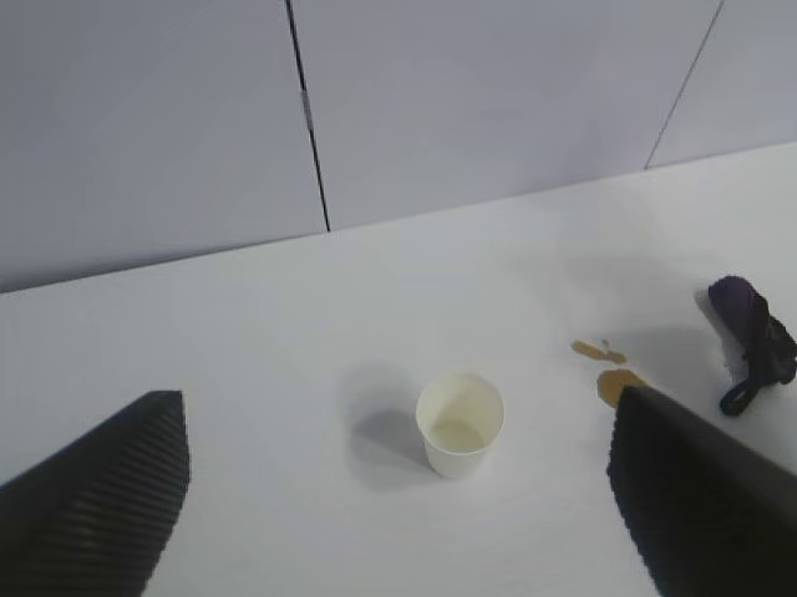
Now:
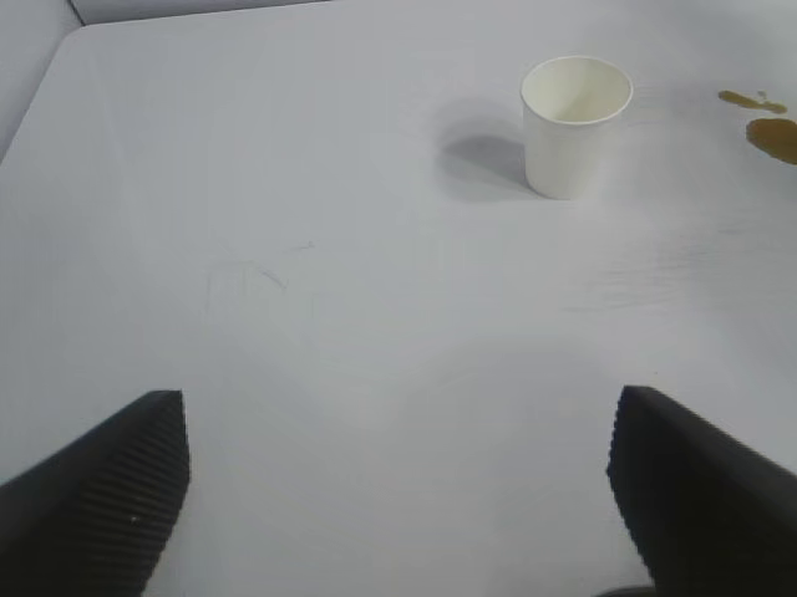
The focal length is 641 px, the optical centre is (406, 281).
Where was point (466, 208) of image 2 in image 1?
[376, 497]
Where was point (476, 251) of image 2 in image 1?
[391, 548]
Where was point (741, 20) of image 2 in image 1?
[582, 260]
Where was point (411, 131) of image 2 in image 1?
[317, 409]
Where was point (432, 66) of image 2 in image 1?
[328, 328]
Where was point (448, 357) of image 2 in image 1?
out of view
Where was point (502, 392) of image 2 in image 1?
out of view
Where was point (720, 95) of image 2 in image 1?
[573, 346]
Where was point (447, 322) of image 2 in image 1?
out of view
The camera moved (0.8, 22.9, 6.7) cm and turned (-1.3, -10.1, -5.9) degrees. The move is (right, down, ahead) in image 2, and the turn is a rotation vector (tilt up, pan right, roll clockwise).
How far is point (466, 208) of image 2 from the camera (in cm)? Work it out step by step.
Match in image 1: (376, 497)
Lens distortion: small
Without the rotation = (376, 497) rotated by (1.3, 10.1, 5.9) degrees = (468, 483)
Disparity in y = 483 - 208 = 275 px
Pixels from centre = 483 - 281 = 202 px
Depth = (focal length * move down - pixels from centre * move ahead) / disparity = (641 * 22.9 - 202 * 6.7) / 275 = (14678.9 - 1353.4) / 275 = 13325.5 / 275 = 48.5 cm
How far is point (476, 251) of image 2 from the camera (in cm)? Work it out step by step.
Match in image 1: (391, 548)
Lens distortion: small
Without the rotation = (391, 548) rotated by (1.3, 10.1, 5.9) degrees = (477, 536)
Disparity in y = 536 - 251 = 285 px
Pixels from centre = 536 - 281 = 255 px
Depth = (focal length * move down - pixels from centre * move ahead) / disparity = (641 * 22.9 - 255 * 6.7) / 285 = (14678.9 - 1708.5) / 285 = 12970.4 / 285 = 45.5 cm
